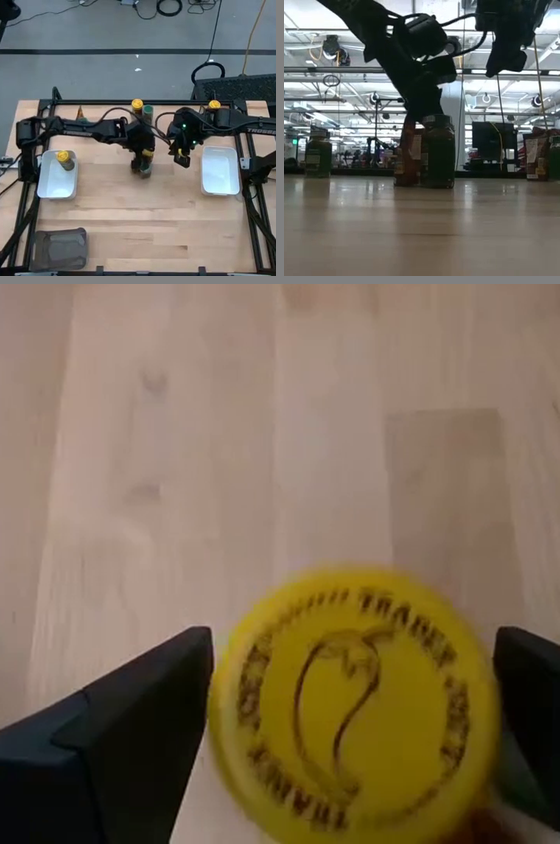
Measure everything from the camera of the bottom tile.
TCP lateral offset to the yellow-lidded jar located at (349, 703) (millimeters; use signs: + is left) ... +3
